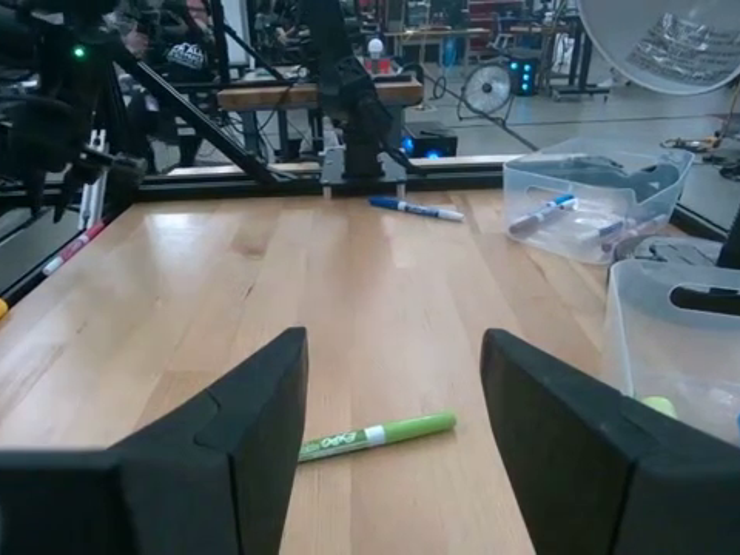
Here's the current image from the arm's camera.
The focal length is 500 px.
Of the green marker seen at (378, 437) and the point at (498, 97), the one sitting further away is the point at (498, 97).
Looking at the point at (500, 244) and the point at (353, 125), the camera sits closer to the point at (500, 244).
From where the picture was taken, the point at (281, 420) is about 80 mm away.
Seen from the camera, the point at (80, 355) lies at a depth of 400 mm.
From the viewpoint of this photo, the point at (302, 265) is 544 mm away.
